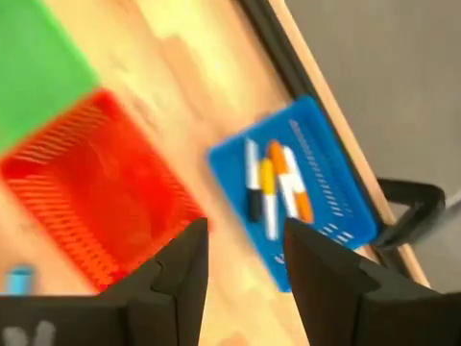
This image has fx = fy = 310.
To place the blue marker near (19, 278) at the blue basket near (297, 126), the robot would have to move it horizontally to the right in the image.
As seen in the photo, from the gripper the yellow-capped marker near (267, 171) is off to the right.
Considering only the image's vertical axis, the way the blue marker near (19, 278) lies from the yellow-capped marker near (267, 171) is down.
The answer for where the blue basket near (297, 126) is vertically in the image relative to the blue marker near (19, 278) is up.
